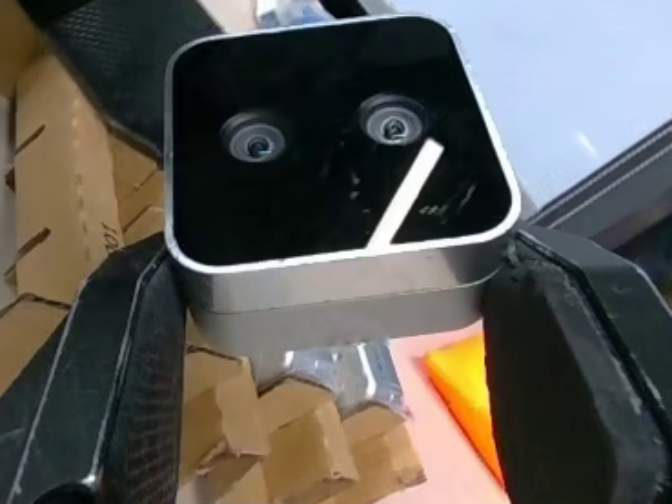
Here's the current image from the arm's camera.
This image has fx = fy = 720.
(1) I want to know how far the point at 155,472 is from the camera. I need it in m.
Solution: That's 0.075 m.
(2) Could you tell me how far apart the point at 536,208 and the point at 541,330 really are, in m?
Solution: roughly 0.755 m
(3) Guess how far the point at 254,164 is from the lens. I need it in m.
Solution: I'd say 0.096 m.
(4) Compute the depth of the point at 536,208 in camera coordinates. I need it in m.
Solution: About 0.805 m.
